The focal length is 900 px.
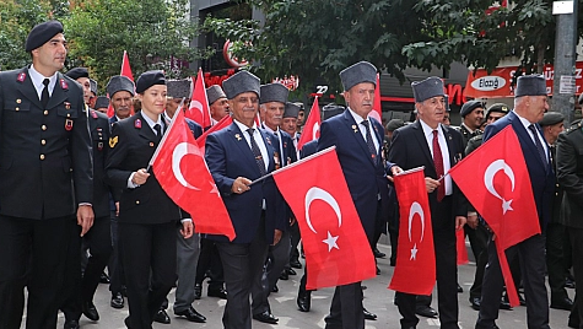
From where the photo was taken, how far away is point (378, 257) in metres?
12.7

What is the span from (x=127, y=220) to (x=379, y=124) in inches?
85.4

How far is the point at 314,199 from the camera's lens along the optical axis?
6233mm

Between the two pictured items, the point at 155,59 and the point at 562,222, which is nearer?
the point at 562,222

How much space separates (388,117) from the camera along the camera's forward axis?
2728cm

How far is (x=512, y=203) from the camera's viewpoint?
709 cm

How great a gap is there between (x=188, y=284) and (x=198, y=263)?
2.30 feet

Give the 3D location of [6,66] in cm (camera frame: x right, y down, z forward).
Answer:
(-1071, -368, 3327)

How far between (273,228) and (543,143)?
245 centimetres

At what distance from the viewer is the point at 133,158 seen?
6.28 m

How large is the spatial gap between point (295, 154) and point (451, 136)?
1571mm

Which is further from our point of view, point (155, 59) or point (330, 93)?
point (155, 59)

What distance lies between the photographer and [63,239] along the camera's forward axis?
5471mm

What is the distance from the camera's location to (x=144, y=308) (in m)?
5.91

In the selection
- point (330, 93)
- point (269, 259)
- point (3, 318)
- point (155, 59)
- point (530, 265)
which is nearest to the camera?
point (3, 318)

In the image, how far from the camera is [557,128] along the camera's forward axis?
955 cm

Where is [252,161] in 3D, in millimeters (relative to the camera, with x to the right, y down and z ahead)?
(-282, -22, 6422)

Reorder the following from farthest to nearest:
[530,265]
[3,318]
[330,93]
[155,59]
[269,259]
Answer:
1. [155,59]
2. [330,93]
3. [269,259]
4. [530,265]
5. [3,318]

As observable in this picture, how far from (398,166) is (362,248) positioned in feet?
3.52

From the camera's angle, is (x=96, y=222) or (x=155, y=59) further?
(x=155, y=59)

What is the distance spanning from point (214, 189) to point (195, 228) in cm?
32

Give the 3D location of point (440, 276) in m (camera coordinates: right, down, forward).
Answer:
(1.17, 0.88, 7.10)

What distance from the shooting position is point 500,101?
862 inches
